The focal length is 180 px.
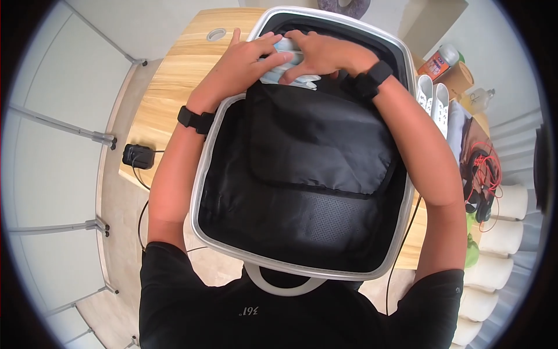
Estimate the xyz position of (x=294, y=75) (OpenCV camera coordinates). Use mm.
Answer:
(33, -151, 260)

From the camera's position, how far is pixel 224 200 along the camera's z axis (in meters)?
0.319

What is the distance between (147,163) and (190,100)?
19.4 centimetres

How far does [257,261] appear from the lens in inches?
9.21

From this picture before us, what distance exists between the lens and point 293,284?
257 millimetres

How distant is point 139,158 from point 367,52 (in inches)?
18.64

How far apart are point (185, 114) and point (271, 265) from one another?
10.07 inches

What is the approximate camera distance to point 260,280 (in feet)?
0.843

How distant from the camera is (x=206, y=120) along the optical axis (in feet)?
0.818

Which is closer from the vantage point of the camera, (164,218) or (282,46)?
(164,218)

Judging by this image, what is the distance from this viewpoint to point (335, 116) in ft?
0.830

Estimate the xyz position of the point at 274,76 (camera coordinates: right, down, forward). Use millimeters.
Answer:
(0, -165, 288)

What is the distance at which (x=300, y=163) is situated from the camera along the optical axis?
306 millimetres

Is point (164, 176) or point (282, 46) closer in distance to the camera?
point (164, 176)

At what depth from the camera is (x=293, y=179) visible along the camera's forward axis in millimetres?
312

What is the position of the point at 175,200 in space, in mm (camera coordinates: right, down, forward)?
(-165, 52, 262)

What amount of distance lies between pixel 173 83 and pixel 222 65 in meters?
0.230

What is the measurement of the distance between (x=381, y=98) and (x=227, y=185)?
0.934 ft

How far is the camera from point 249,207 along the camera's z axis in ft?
1.048

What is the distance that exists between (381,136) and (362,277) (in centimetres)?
22.9
